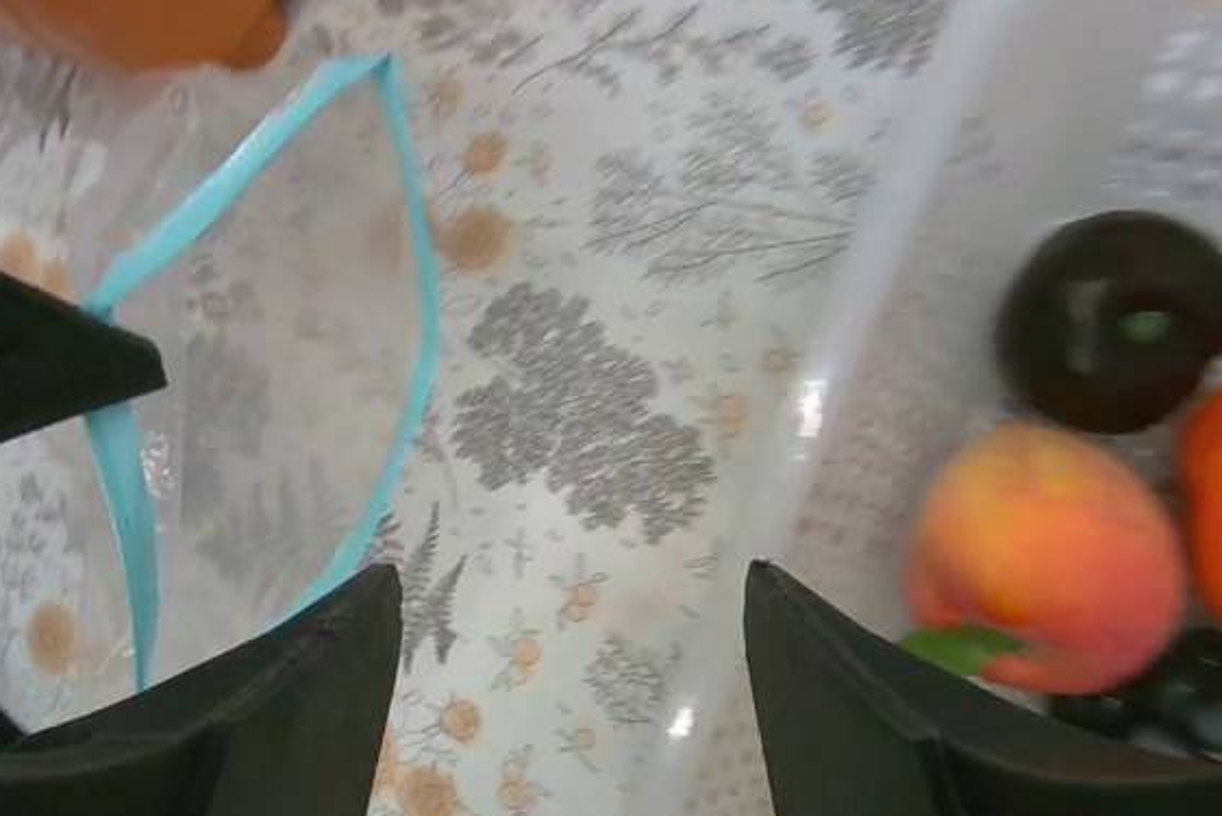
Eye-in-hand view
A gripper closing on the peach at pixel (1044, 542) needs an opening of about 3 in.
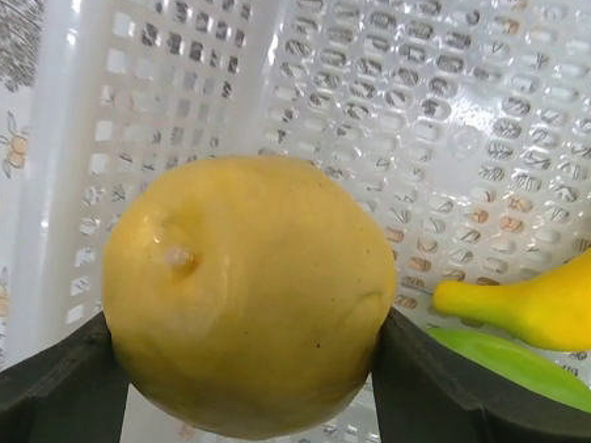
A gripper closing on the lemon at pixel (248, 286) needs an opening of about 3 in.
